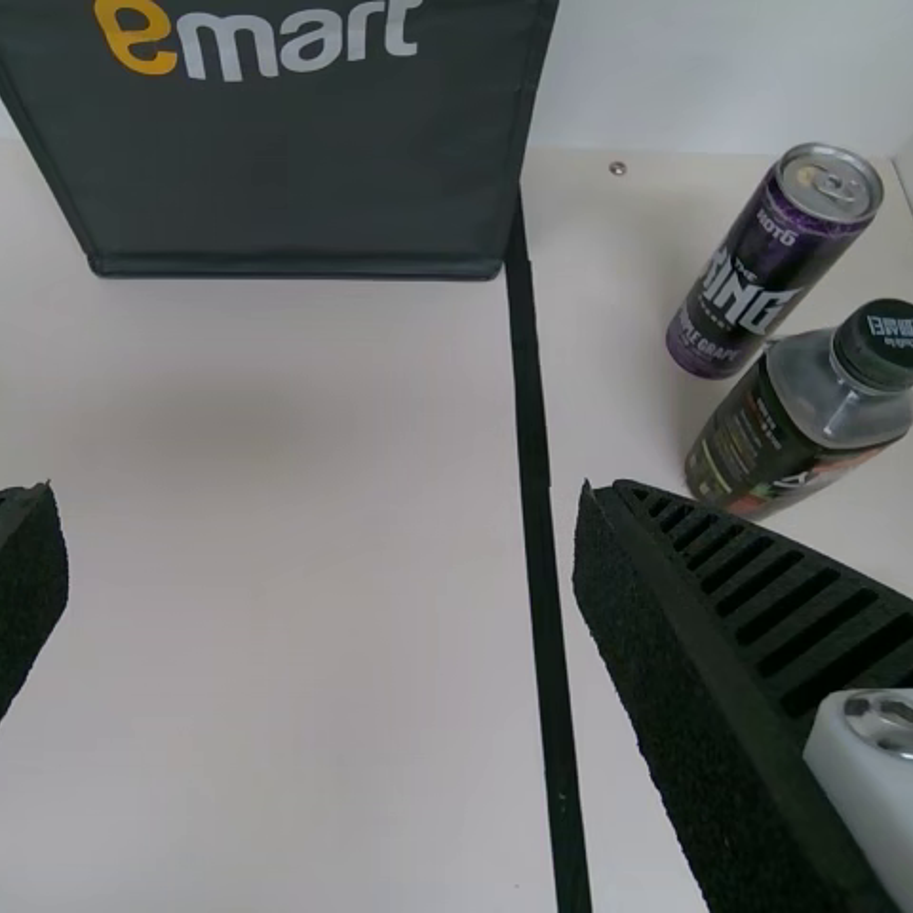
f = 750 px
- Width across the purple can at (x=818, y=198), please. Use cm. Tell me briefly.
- A grasp on the purple can at (x=818, y=198) requires a jaw opening of about 5.4 centimeters.
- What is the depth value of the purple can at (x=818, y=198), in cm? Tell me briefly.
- The purple can at (x=818, y=198) appears at a camera distance of 37.7 centimeters.
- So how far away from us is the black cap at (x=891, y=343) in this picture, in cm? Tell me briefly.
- The camera sees the black cap at (x=891, y=343) at a depth of 32.4 centimeters.
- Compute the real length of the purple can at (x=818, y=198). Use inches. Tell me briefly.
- Measured along its longest side, the purple can at (x=818, y=198) is about 6.1 inches.
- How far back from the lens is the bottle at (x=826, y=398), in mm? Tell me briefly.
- The distance from the camera to the bottle at (x=826, y=398) is 347 millimeters.
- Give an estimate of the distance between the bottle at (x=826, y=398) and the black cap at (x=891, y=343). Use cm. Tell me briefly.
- The estimated distance from the black cap at (x=891, y=343) to the bottle at (x=826, y=398) is 3.5 centimeters.
